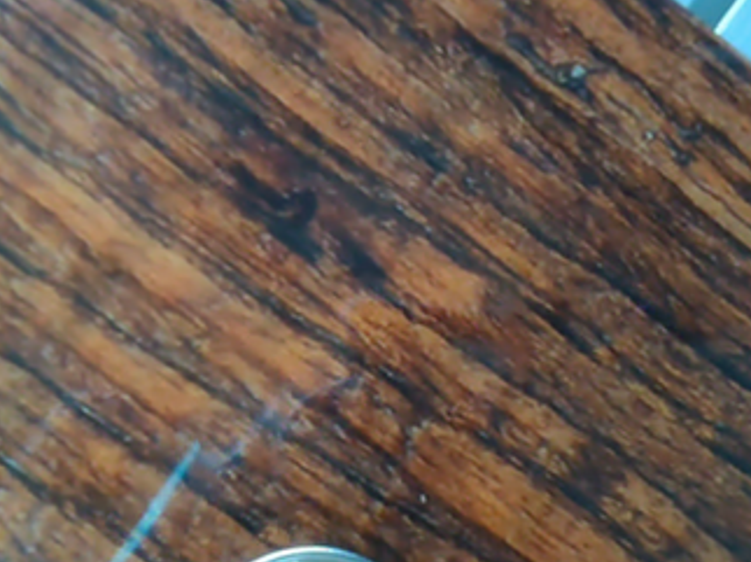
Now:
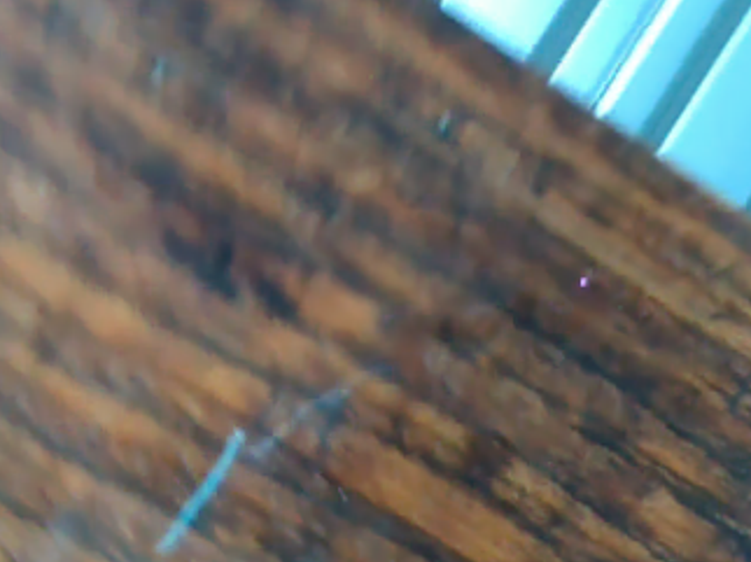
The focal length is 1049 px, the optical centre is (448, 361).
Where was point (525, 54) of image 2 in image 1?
[686, 0]
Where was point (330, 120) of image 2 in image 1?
[441, 57]
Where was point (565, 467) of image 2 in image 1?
[691, 489]
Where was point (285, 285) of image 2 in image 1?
[375, 249]
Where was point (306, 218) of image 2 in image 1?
[406, 171]
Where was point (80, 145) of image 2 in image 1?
[143, 60]
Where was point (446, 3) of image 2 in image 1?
out of view
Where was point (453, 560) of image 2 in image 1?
out of view
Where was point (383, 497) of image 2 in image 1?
[471, 511]
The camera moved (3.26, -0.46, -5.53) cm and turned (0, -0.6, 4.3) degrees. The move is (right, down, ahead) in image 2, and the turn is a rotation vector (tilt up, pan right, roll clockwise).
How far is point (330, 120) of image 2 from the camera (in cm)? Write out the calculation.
Match in image 1: (441, 57)
Lens distortion: small
Without the rotation = (441, 57) rotated by (0, 0.6, -4.3) degrees = (429, 58)
Disparity in x = 429 - 330 = 99 px
Pixels from centre = 429 - 448 = -19 px
Depth = (focal length * move right - pixels from centre * move ahead) / disparity = (1049 * 3.26 - (-19) * (-5.53)) / 99 = (3419.74 - 105.07) / 99 = 3314.67 / 99 = 33.5 cm
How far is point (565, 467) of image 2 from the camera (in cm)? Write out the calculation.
Match in image 1: (691, 489)
Lens distortion: small
Without the rotation = (691, 489) rotated by (0, 0.6, -4.3) degrees = (712, 470)
Disparity in x = 712 - 565 = 147 px
Pixels from centre = 712 - 448 = 264 px
Depth = (focal length * move right - pixels from centre * move ahead) / disparity = (1049 * 3.26 - 264 * (-5.53)) / 147 = (3419.74 - (-1459.92)) / 147 = 4879.66 / 147 = 33.2 cm
